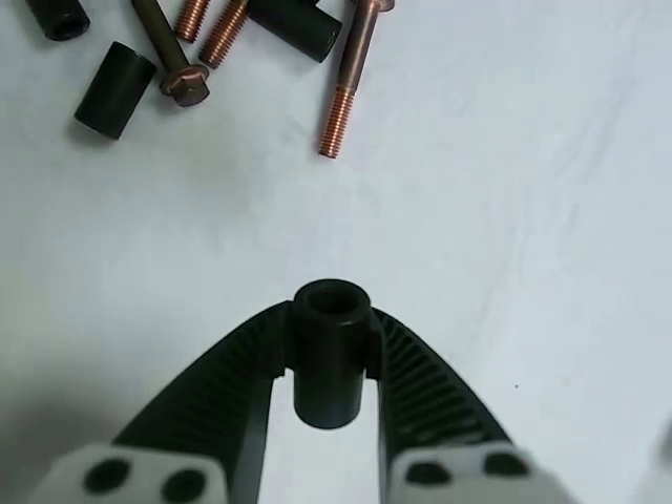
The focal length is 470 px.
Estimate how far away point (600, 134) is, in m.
0.222
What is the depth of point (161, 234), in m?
0.203
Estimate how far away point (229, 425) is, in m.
0.087
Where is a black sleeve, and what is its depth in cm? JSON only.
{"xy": [331, 362], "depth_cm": 12.7}
